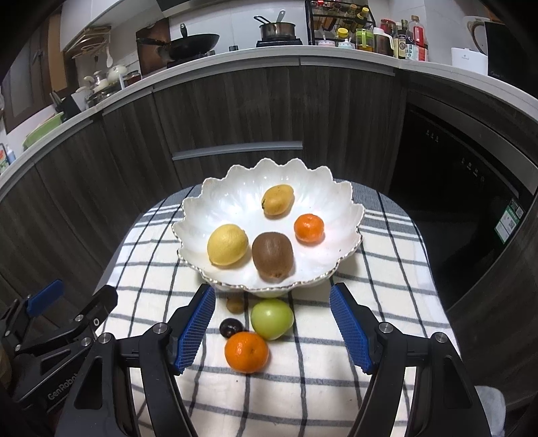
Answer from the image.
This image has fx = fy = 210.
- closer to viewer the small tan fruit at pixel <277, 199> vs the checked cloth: the checked cloth
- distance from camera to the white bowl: 39.0 centimeters
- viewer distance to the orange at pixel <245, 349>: 18.4 centimeters
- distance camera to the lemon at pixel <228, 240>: 27.3 centimeters
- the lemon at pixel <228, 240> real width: 6.0 centimeters
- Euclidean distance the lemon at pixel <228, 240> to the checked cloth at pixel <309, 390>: 21.3 centimeters
